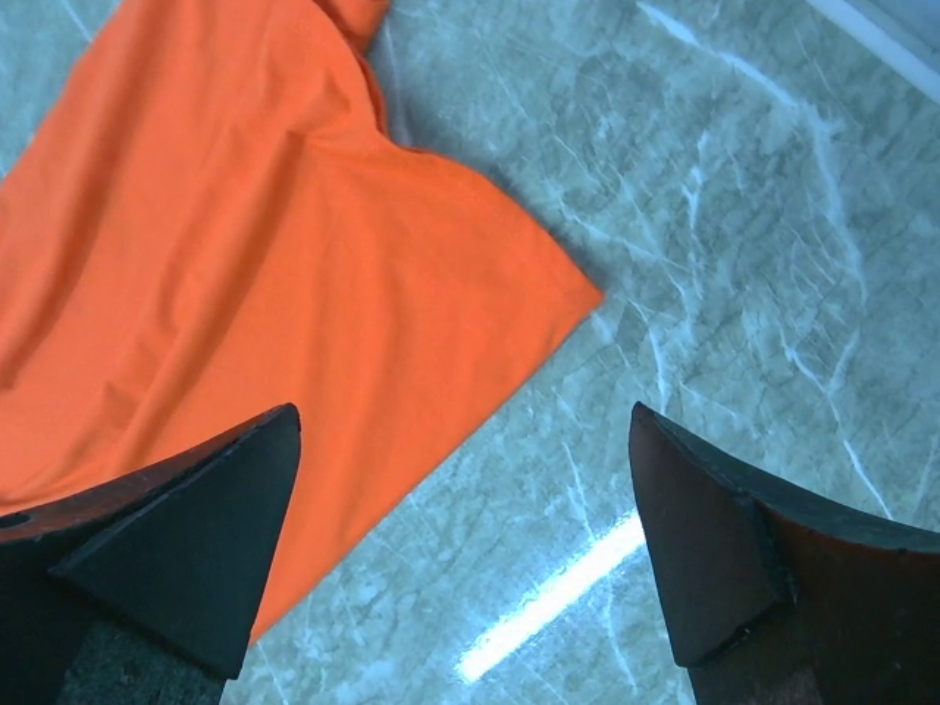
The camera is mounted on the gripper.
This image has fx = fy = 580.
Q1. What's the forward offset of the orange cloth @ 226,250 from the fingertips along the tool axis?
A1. ~17.7 cm

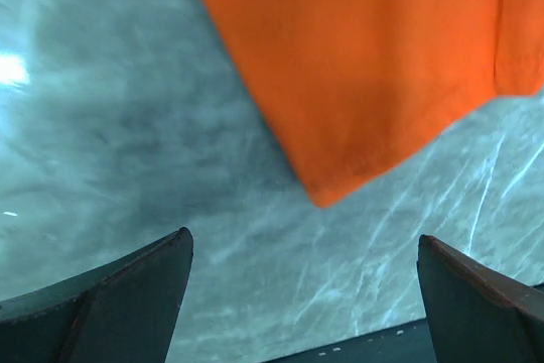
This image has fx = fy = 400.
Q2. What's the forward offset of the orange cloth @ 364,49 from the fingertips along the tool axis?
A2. ~6.3 cm

